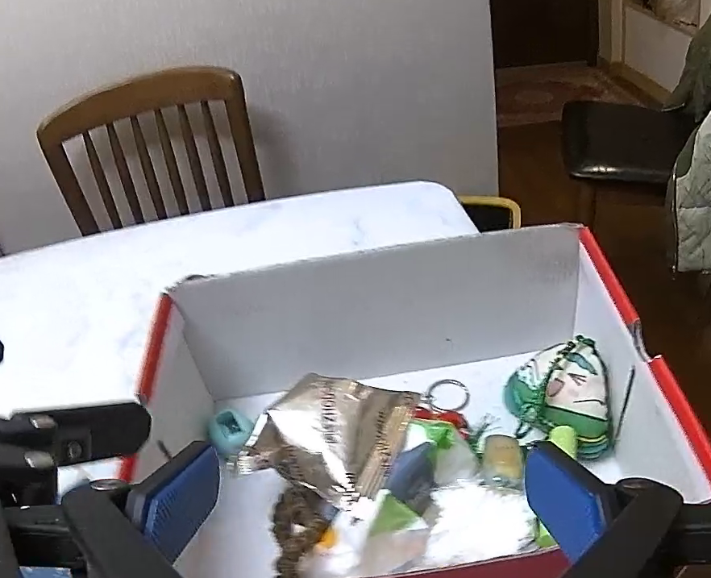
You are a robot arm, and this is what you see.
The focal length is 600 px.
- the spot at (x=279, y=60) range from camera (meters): 1.22
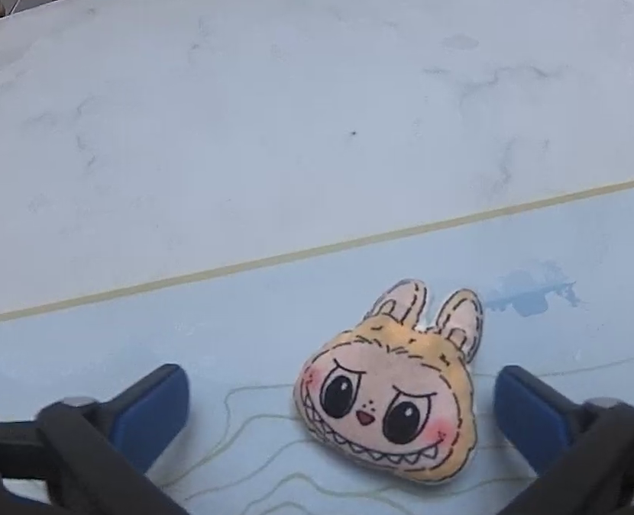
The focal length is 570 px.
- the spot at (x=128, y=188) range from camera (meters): 0.24
